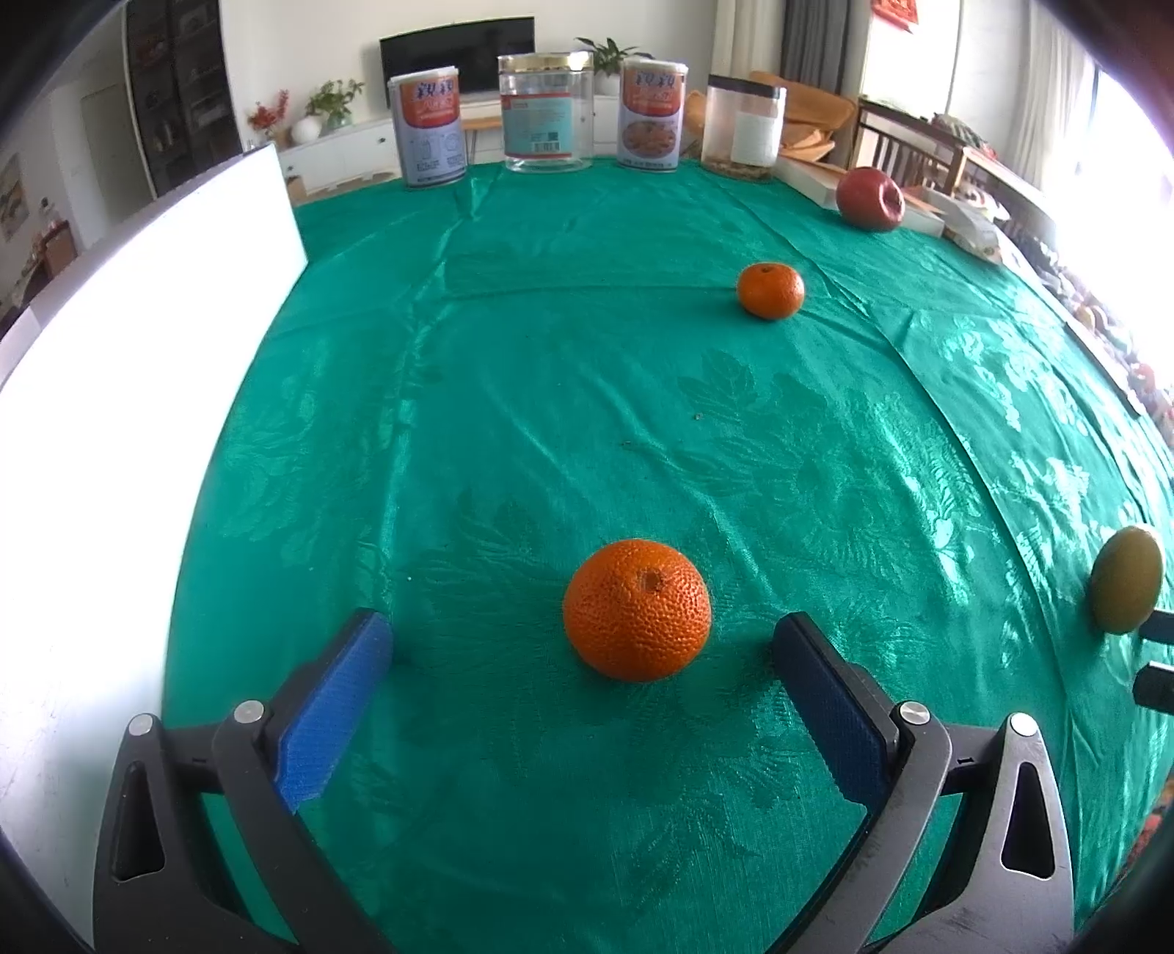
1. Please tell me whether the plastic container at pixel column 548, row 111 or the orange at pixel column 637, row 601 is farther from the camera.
the plastic container
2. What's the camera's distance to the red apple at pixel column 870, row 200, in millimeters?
284 mm
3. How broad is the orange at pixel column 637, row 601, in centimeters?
3.2 cm
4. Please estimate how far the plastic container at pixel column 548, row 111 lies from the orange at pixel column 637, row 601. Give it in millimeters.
422 mm
